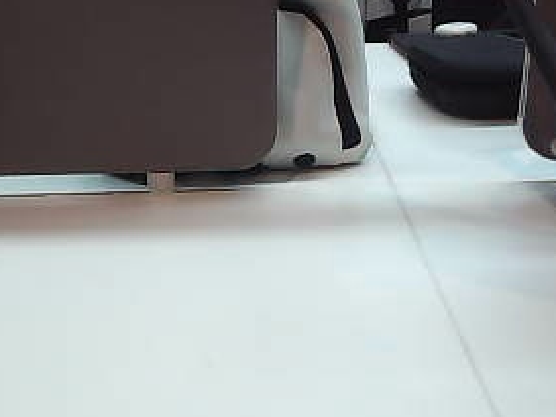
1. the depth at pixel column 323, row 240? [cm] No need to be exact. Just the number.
67
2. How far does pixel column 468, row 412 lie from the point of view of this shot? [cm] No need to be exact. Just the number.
45
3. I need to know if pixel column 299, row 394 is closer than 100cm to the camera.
yes
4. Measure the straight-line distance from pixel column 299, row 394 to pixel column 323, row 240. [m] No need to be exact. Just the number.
0.22
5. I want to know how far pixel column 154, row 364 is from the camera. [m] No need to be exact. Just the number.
0.49
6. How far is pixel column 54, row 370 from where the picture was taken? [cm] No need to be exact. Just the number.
48
